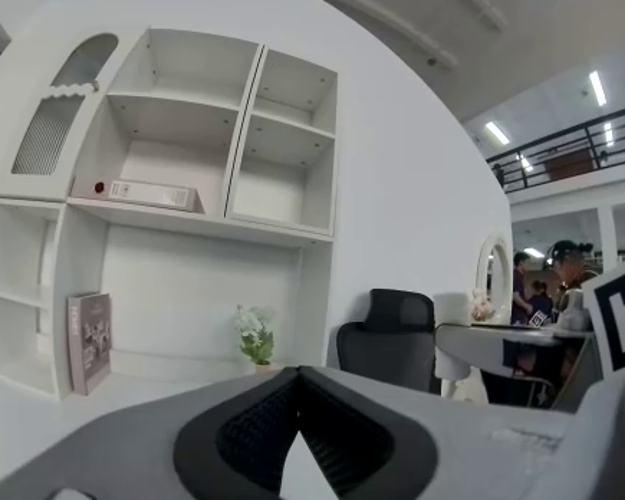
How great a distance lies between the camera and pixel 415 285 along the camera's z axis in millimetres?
1030

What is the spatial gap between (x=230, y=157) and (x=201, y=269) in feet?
1.258

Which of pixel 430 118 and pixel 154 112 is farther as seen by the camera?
pixel 430 118

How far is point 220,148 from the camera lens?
71.4 centimetres

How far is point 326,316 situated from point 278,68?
87.9 cm

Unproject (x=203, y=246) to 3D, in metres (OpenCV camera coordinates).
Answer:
(-0.371, -0.014, 0.687)

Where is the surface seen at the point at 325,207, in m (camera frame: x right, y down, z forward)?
(0.039, -0.126, 0.636)

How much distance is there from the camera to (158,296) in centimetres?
61.3

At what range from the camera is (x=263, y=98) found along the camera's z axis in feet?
2.682

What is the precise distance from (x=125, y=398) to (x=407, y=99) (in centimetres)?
197.9

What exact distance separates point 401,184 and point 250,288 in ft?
2.923

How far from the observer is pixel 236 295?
71.2 cm

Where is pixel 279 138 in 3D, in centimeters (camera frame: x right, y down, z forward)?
(-10.4, -36.0, 65.3)

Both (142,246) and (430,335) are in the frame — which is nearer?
(142,246)

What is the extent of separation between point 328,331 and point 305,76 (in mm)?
897

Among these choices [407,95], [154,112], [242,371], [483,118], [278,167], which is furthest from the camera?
[483,118]

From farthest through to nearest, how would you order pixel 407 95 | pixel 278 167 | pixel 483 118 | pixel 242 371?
1. pixel 483 118
2. pixel 407 95
3. pixel 278 167
4. pixel 242 371

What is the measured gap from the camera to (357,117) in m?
1.005

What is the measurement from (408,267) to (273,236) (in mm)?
730

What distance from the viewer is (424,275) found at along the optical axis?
3.491ft

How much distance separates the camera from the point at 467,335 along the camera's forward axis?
5.70 inches

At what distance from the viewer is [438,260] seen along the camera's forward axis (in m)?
1.124

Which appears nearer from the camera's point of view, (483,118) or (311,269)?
(311,269)
